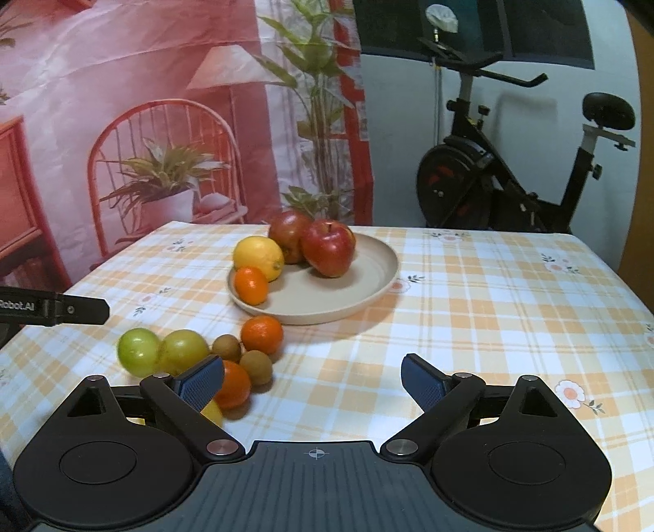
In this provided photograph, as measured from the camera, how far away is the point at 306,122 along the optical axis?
0.834 meters

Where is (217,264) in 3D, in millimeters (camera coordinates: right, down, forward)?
(-140, -33, 433)

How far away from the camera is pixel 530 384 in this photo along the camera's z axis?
0.074 meters

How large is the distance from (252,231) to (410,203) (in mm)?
1258

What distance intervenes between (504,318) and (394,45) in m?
1.735

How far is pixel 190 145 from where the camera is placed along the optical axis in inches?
26.28

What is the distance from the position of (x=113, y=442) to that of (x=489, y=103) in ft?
5.448

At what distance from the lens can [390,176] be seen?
58.23 inches

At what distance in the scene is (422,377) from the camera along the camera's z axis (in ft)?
0.348

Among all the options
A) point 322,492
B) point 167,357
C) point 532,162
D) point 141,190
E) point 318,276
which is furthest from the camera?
point 532,162

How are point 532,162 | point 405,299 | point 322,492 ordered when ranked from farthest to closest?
1. point 532,162
2. point 405,299
3. point 322,492

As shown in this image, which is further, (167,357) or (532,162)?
(532,162)

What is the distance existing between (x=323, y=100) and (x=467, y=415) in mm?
981

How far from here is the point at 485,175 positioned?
40.96 inches

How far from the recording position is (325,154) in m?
0.916

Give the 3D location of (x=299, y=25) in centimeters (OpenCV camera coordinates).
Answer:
(-3.9, -78.8, 66.9)

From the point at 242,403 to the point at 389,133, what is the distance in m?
1.516

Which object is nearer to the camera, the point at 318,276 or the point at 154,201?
the point at 318,276

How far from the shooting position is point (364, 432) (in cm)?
18.3

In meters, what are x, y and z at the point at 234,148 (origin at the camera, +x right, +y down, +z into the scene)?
(-0.210, -0.371, 0.743)

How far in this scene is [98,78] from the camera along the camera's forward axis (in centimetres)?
44.7

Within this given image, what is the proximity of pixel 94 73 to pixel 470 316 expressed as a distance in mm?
857

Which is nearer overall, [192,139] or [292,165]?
[192,139]
